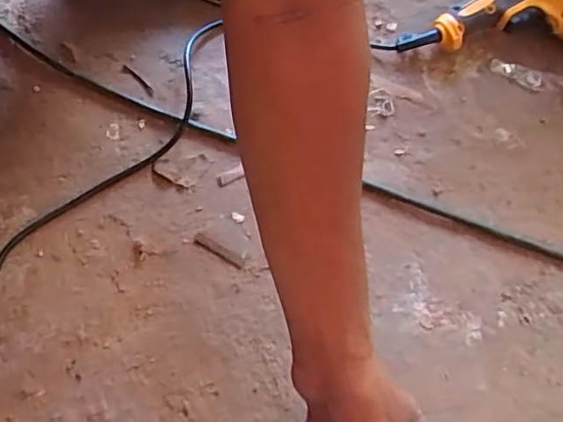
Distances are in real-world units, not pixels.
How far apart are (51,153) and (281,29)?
1.023 ft

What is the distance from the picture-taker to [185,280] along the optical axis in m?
0.525

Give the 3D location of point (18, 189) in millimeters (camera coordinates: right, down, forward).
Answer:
(-250, -19, 515)

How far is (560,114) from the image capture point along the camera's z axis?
66.4 cm

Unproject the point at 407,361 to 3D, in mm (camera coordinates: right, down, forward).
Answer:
(106, 128, 541)

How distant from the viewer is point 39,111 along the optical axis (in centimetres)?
55.0

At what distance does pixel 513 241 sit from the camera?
1.955 feet

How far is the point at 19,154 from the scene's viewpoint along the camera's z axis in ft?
1.733

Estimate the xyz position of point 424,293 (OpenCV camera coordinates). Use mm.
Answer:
(127, 73, 562)

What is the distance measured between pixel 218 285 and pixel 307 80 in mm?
252

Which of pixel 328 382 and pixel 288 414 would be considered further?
pixel 288 414

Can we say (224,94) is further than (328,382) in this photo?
Yes

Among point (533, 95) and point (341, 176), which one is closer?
point (341, 176)

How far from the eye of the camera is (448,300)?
56.3cm

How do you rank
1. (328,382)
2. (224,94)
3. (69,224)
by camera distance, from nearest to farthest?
1. (328,382)
2. (69,224)
3. (224,94)

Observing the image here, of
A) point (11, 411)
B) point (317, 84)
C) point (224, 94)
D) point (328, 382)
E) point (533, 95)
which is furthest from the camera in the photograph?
point (533, 95)

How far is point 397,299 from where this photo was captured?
22.00 inches

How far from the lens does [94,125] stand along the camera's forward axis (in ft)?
1.823

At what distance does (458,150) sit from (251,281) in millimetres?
267

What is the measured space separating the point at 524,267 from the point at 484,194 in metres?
0.078

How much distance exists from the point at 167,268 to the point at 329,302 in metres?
0.191

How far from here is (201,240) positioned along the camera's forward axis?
1.766 feet
